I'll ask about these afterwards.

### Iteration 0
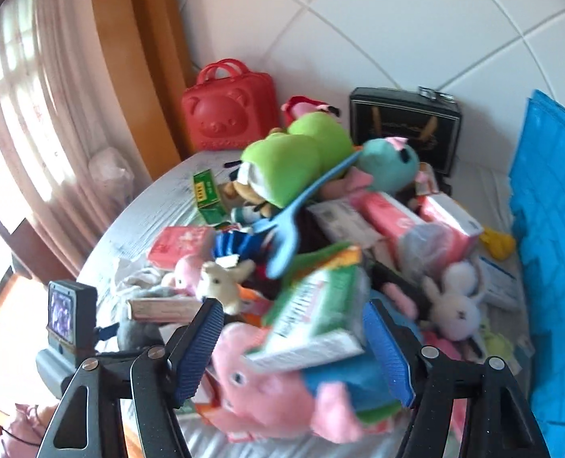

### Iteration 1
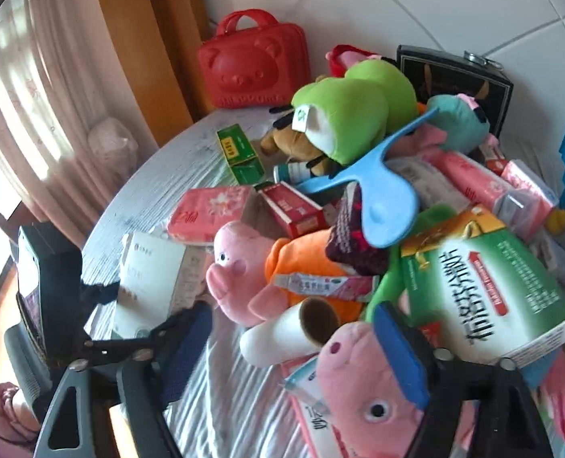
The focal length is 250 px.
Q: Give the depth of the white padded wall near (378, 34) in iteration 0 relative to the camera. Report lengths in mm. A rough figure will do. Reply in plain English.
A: The depth of the white padded wall near (378, 34) in iteration 0 is 458 millimeters.
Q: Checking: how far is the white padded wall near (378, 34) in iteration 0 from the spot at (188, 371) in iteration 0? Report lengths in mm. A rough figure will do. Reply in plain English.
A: The white padded wall near (378, 34) in iteration 0 and the spot at (188, 371) in iteration 0 sit about 730 millimeters from each other.
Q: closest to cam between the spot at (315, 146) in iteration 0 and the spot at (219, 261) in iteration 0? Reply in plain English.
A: Of the spot at (315, 146) in iteration 0 and the spot at (219, 261) in iteration 0, the one in front from the camera's view is the spot at (219, 261) in iteration 0.
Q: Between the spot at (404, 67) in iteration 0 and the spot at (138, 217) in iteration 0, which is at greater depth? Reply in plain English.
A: Of the spot at (404, 67) in iteration 0 and the spot at (138, 217) in iteration 0, the one sitting further away is the spot at (138, 217) in iteration 0.
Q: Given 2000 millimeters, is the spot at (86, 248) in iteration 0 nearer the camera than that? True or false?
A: true
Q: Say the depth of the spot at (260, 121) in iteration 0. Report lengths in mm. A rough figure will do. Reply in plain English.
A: The spot at (260, 121) in iteration 0 lies at roughly 652 millimeters from the camera.
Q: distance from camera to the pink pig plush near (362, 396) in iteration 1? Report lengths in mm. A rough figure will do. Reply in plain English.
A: Along the camera's viewing axis, the pink pig plush near (362, 396) in iteration 1 is 102 millimeters out.
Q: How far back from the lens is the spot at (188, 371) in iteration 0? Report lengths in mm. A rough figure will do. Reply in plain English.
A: From the lens, the spot at (188, 371) in iteration 0 is about 76 millimeters away.
